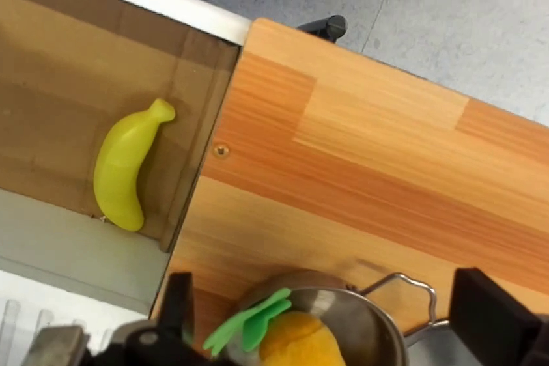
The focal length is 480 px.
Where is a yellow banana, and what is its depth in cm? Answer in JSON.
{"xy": [126, 167], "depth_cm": 32.8}
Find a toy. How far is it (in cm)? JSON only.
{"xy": [306, 355], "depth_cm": 24.1}
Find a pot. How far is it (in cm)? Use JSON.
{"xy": [380, 338], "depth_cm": 26.5}
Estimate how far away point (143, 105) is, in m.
0.343
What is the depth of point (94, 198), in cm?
36.6
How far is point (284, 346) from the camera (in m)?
0.247
